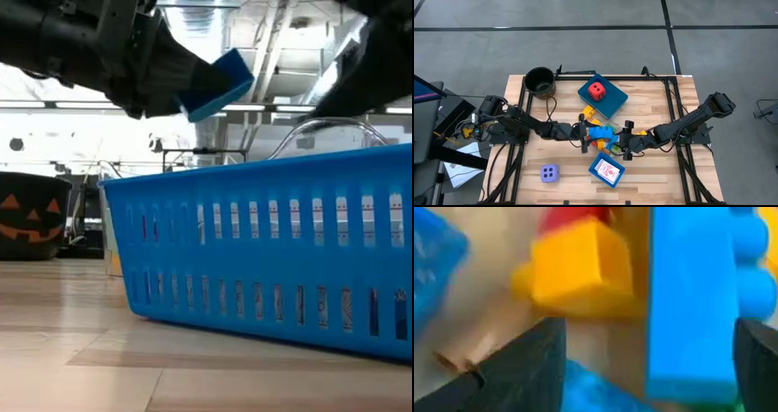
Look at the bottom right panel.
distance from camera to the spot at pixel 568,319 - 24.3cm.
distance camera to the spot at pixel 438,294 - 19.1cm.
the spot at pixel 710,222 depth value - 20.9cm.
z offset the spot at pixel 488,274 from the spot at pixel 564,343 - 14.4cm.
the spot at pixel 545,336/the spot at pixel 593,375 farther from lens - The spot at pixel 593,375.
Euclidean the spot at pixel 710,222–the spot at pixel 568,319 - 9.2cm.
